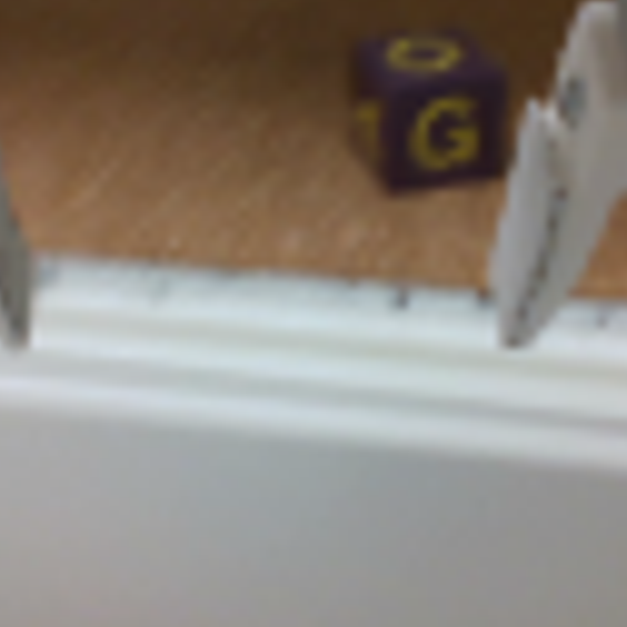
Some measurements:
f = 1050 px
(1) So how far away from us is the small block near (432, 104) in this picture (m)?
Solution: 0.281 m
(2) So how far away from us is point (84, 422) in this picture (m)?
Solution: 0.268 m
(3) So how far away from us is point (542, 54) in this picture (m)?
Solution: 0.331 m
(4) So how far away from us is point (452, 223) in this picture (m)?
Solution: 0.281 m
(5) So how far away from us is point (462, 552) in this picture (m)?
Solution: 0.267 m
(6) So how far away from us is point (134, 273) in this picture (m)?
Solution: 0.278 m
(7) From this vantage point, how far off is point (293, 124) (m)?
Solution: 0.317 m
